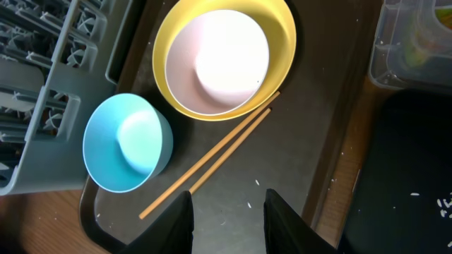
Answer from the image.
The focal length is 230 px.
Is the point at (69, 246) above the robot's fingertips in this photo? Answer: no
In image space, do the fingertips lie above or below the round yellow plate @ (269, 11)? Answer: below
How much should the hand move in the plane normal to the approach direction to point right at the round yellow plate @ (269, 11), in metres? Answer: right 0.054 metres and up 0.083 metres
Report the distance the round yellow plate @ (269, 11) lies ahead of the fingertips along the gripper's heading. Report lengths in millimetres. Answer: ~240 millimetres
